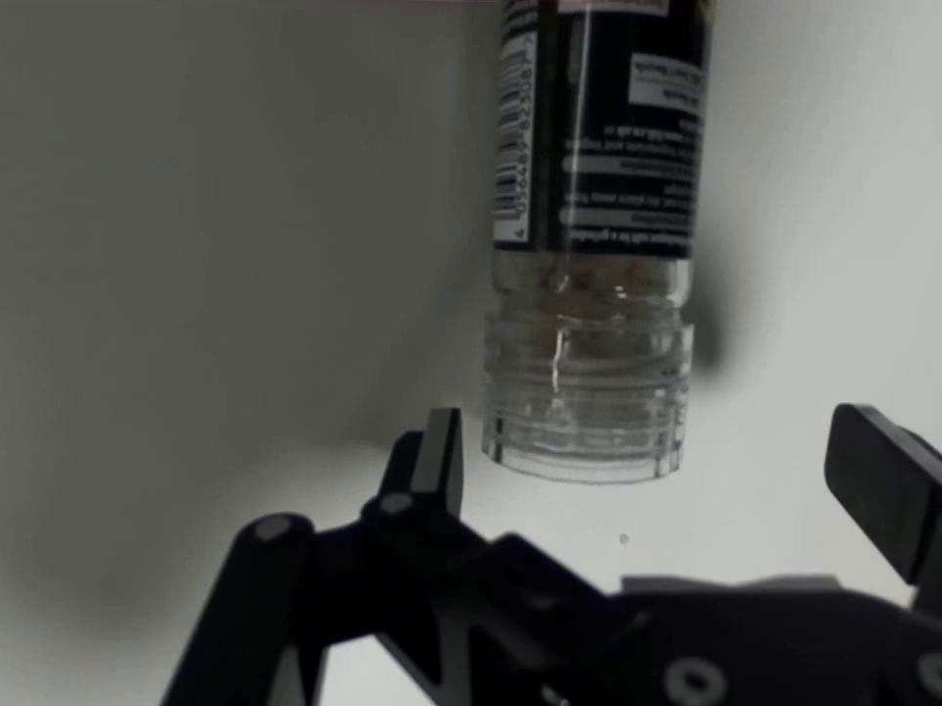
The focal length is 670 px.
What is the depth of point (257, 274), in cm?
13.7
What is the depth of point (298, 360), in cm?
14.3
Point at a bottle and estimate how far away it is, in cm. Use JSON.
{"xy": [605, 57], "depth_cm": 11.5}
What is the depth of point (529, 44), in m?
0.12
